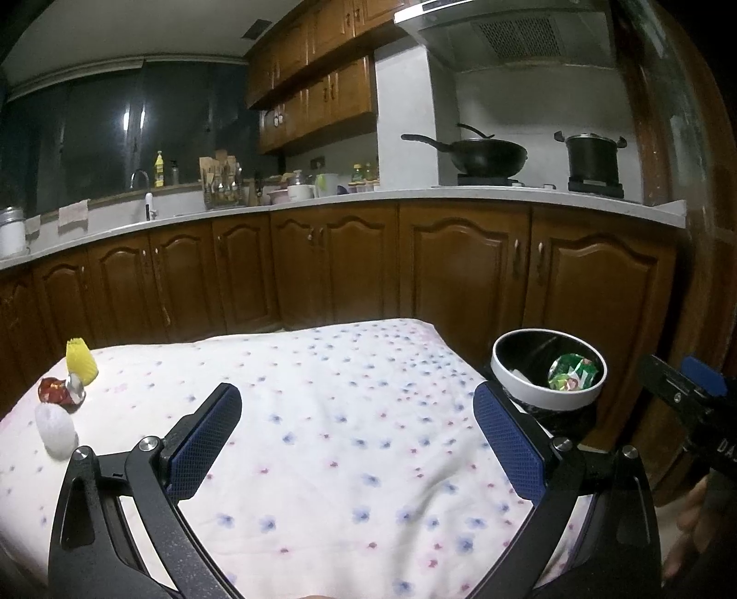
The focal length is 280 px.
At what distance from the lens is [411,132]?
3.640ft

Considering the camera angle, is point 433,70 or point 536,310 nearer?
point 536,310

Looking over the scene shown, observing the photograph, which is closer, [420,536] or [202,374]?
[420,536]

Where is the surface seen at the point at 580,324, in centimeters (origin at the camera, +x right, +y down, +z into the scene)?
(60.5, 5.8, 58.7)

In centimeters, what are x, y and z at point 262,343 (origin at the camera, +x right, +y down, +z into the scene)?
(-17.1, 7.4, 50.2)

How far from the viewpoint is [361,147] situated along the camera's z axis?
1.635 m

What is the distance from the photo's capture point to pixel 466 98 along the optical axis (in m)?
1.083

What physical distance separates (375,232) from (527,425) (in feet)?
3.299

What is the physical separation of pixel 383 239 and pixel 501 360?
69.5cm

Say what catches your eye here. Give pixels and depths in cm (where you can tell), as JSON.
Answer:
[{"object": "yellow wrapper", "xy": [80, 361]}, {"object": "white counter", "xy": [460, 195], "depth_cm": 73.6}, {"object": "white crumpled ball", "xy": [56, 431]}, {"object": "red foil wrapper", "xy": [54, 390]}, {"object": "pot", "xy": [592, 159]}, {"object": "wok", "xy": [483, 154], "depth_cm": 80.7}]

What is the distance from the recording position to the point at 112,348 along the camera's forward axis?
0.454 metres

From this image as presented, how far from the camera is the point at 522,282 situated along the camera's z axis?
690mm

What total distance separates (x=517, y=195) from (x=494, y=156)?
0.294 meters

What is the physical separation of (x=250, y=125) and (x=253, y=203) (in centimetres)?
81.7

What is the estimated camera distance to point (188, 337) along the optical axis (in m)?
1.319

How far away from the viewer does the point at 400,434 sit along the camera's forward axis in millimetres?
283

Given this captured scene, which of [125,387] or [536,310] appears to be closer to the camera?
[125,387]

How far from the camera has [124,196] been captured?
1261mm
